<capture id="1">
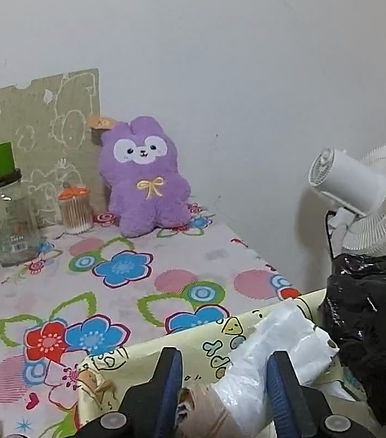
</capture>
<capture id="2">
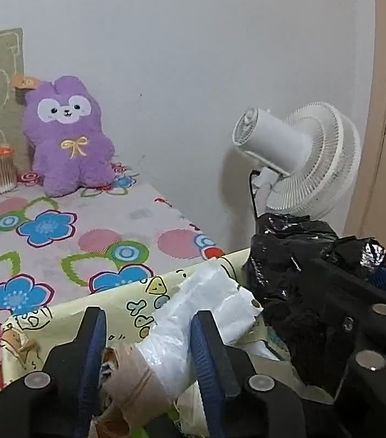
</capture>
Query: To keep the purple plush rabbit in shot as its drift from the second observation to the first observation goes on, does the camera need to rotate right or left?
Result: right
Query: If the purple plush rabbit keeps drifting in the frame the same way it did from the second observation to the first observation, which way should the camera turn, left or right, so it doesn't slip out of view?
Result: right
